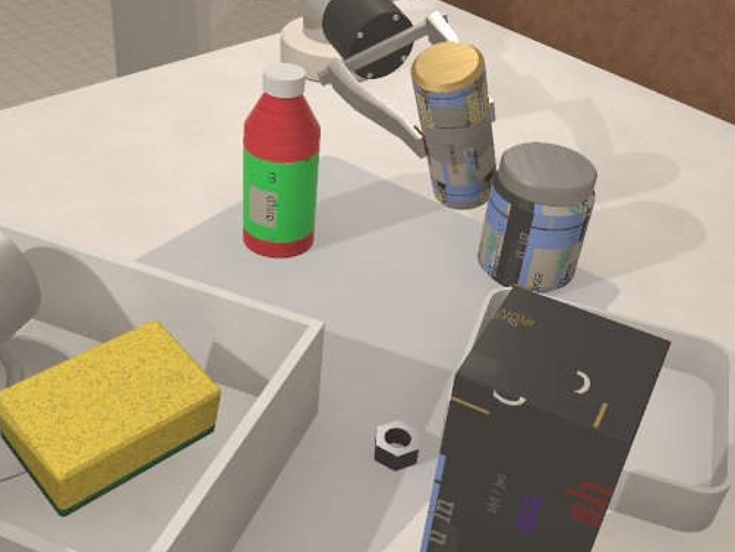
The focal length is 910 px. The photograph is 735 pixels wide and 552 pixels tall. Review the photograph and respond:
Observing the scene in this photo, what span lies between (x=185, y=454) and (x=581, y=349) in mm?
275

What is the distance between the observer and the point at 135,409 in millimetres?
485

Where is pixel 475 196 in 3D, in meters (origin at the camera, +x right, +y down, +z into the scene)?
(0.085, -0.063, 0.727)

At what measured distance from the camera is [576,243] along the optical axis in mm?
679

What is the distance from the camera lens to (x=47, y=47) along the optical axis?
97.81 inches

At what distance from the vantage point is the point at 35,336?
60.9 cm

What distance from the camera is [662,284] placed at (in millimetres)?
726

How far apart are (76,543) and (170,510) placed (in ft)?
0.170

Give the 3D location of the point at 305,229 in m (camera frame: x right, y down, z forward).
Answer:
(-0.048, -0.036, 0.704)

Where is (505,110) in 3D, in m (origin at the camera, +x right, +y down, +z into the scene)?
(0.143, -0.171, 0.953)

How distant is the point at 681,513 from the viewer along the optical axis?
20.50 inches

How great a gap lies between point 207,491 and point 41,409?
10.9 centimetres

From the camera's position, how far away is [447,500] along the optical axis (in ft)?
1.234

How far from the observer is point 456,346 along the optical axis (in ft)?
2.111

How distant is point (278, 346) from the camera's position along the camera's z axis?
549mm
